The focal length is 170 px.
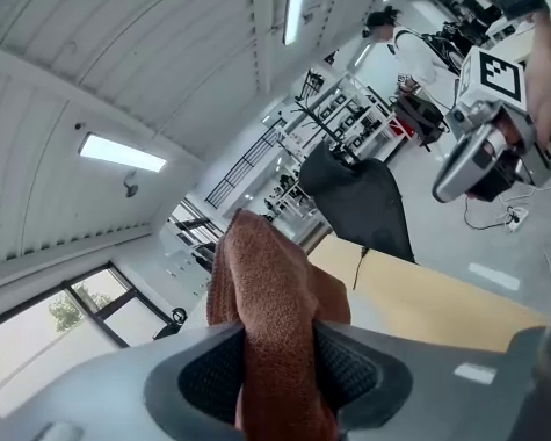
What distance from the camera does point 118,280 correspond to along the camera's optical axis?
2090 mm

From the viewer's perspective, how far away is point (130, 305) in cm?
193.4

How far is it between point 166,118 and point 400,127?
377.5cm

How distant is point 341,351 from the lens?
2.53 inches

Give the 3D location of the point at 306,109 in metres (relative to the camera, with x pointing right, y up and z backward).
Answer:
(0.356, 1.281, -1.845)

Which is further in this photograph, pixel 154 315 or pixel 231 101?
pixel 231 101

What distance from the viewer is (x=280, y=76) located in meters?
3.052

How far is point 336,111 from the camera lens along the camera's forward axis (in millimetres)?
2865

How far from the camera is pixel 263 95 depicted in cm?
311.9

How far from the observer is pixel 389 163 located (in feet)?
9.431

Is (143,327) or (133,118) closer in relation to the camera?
(133,118)

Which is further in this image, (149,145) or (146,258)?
(146,258)

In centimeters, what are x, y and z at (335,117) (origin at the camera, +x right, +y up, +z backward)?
(110.5, 191.7, -294.1)

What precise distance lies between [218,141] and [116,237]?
249.8cm

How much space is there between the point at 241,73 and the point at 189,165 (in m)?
1.853

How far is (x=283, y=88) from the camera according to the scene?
314.6 centimetres

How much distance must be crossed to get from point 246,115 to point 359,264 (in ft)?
11.583

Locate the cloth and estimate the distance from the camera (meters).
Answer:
(278, 286), 0.092 meters
